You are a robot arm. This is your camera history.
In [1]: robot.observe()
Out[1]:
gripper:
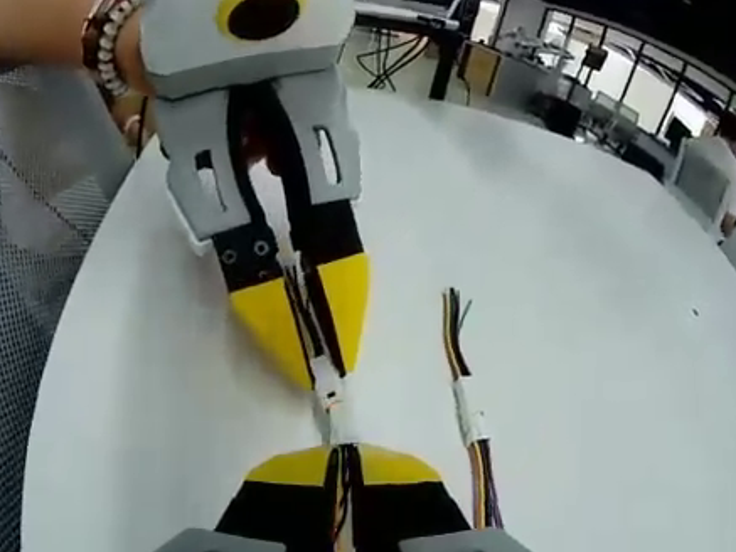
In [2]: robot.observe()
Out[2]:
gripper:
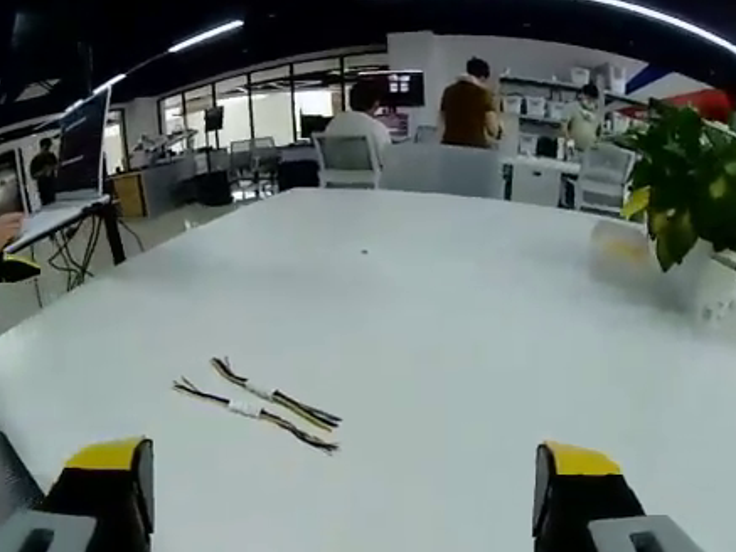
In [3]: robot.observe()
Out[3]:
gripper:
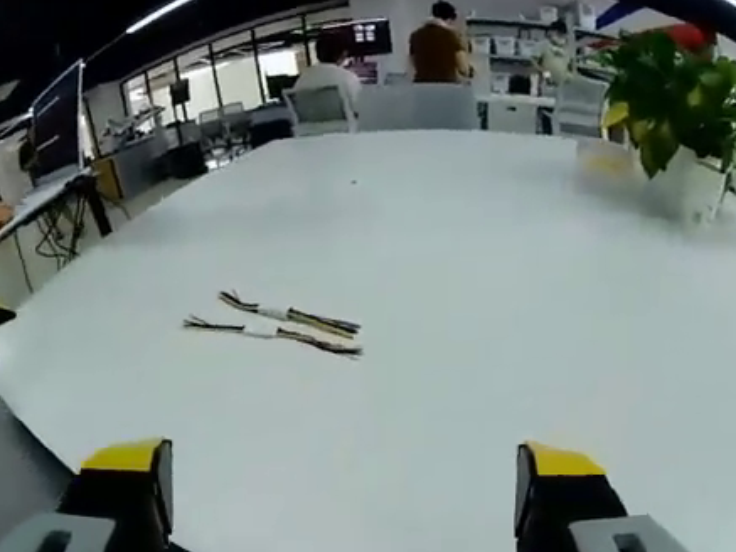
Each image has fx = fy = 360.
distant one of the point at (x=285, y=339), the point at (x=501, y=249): The point at (x=501, y=249).
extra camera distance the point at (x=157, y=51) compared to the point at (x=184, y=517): 4.18 metres.
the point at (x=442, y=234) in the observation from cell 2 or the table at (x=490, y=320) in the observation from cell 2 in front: The table at (x=490, y=320) in the observation from cell 2.
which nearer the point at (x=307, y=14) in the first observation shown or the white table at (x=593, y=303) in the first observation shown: The point at (x=307, y=14) in the first observation shown.
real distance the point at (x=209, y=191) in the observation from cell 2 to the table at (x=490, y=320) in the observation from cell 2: 4.93 metres.
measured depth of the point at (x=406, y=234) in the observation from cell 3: 0.44 metres.
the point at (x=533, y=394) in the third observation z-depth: 0.22 metres.
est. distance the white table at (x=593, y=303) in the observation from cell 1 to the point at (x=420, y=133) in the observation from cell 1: 0.29 metres.
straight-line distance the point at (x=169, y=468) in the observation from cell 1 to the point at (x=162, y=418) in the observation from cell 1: 0.02 metres.
